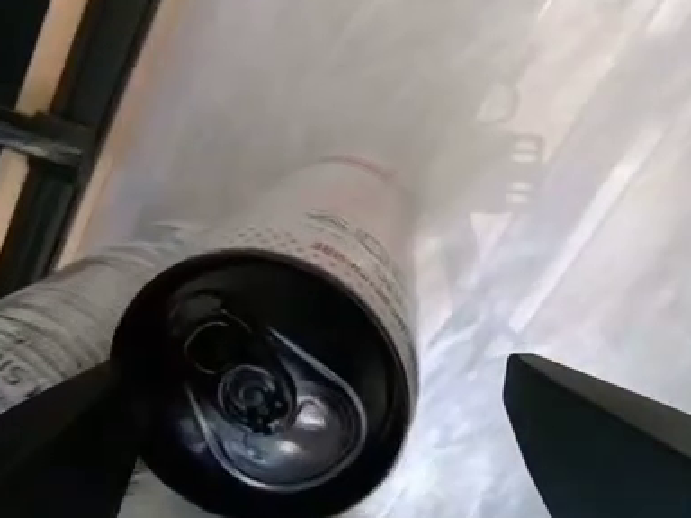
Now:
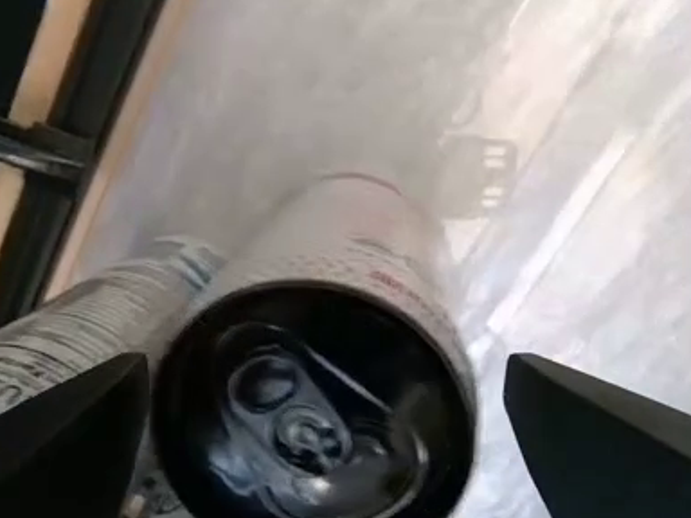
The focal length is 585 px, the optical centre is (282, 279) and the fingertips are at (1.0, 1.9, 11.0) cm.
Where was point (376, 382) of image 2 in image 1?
[319, 348]
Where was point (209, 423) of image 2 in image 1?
[165, 382]
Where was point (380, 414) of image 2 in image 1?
[323, 379]
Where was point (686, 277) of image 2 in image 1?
out of view
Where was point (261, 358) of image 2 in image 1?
[212, 323]
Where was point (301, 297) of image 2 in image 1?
[248, 267]
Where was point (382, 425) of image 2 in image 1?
[325, 389]
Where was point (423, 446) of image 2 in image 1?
[364, 412]
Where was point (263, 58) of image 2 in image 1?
[262, 48]
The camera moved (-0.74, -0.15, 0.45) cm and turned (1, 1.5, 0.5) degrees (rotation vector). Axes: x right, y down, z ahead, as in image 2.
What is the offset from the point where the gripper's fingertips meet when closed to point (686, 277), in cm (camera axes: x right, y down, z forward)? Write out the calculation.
Match in image 1: out of view, so can't triangulate
Depth by eye: about 21.6 cm
Right of the camera: about 15.1 cm
Down from the camera: about -0.1 cm
Offset = (right, down, depth) - fingertips = (15.1, -0.1, 21.6) - (1.0, 1.9, 11.0) = (14.1, -2.0, 10.6) cm
Is that point where the fingertips would close? no
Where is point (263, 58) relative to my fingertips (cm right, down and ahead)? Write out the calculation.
Match in image 1: (262, 48)
Lens distortion: small
Corrected for the turn = (262, 48) rotated by (-1, -1.5, -0.5) degrees = (245, 60)
Disparity in x = 245 - 263 = -18 px
Pixels from centre = 245 - 282 = -37 px
Depth = (focal length * move right - pixels from centre * move ahead) / disparity = (585 * (-0.74) - (-37) * 0.45) / (-18) = (-432.9 - (-16.65)) / (-18) = -416.25 / (-18) = 23.1 cm
Right of the camera = (x - centre x) * depth / focal length = (263 - 282) * 23.1 / 585 = -0.8 cm
Down from the camera = (y - centre y) * depth / focal length = (58 - 279) * 23.1 / 585 = -8.7 cm
Offset = (right, down, depth) - fingertips = (-0.8, -8.7, 23.1) - (1.0, 1.9, 11.0) = (-1.8, -10.6, 12.1) cm
Is that point where the fingertips would close? no
